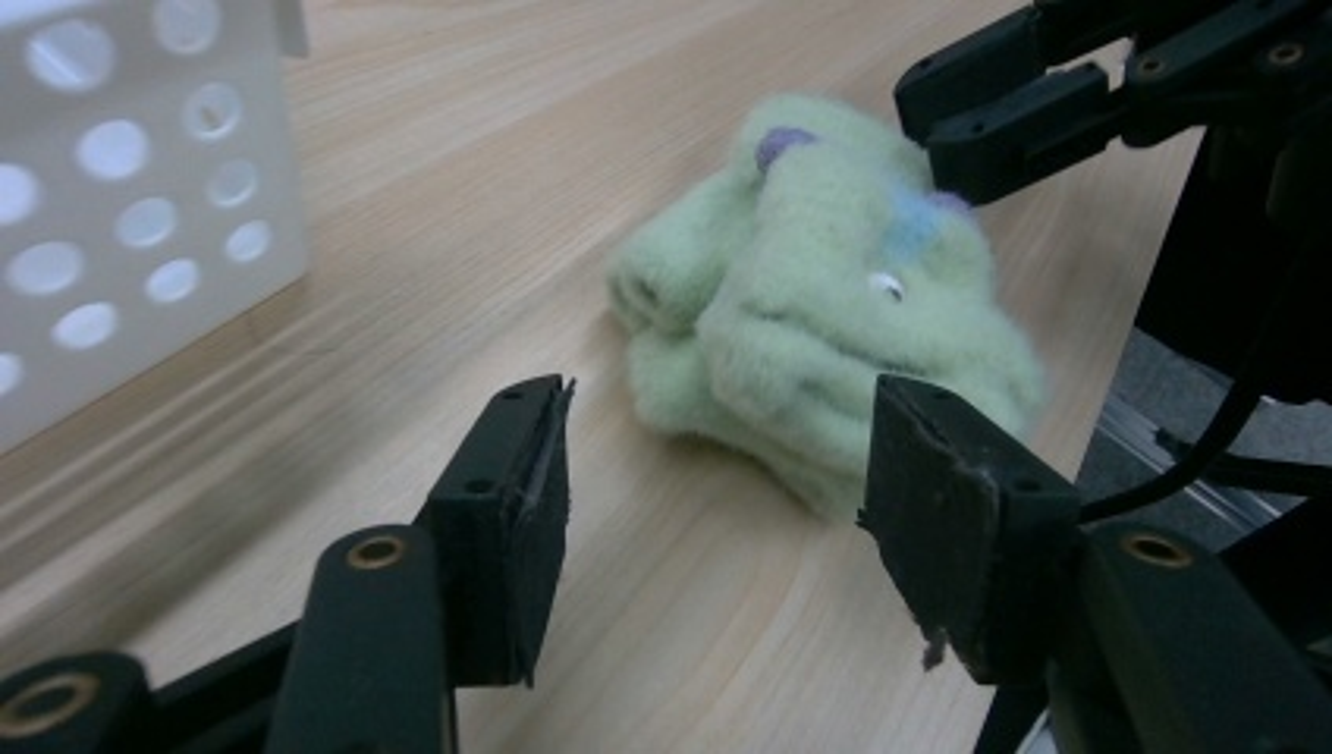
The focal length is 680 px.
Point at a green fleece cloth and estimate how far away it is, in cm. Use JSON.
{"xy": [802, 284], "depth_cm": 12.8}
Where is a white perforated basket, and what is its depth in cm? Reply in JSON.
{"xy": [149, 193], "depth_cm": 10.7}
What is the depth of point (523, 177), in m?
0.194
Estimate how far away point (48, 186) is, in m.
0.093
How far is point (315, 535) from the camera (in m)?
0.128
